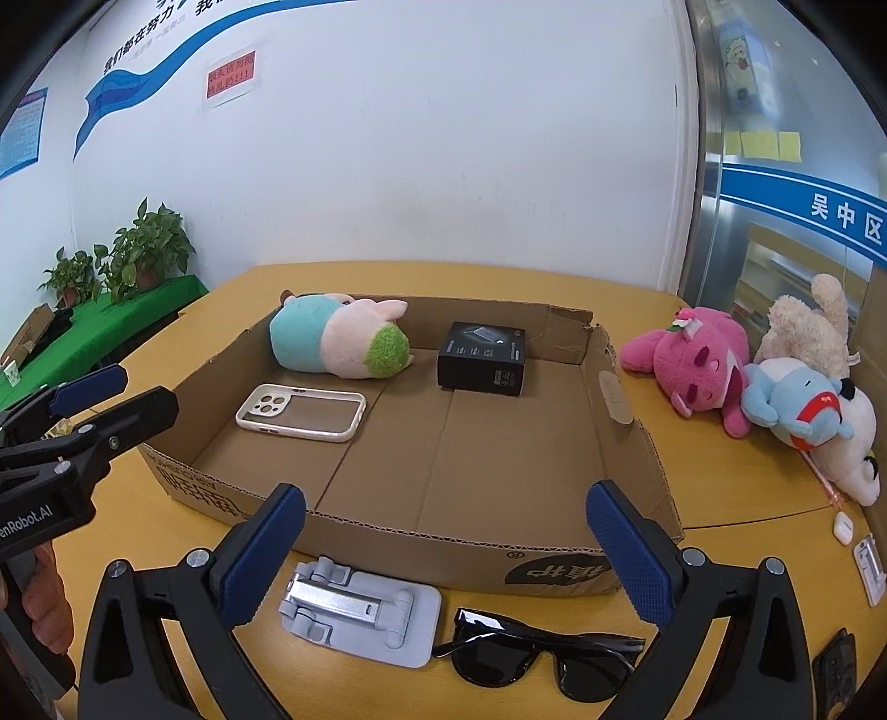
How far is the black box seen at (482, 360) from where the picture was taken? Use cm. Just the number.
37.5
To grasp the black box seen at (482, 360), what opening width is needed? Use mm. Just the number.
97
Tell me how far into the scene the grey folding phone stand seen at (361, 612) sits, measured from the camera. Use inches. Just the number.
7.0
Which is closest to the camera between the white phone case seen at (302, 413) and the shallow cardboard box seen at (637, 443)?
shallow cardboard box
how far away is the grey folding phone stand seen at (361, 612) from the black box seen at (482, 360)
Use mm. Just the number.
279
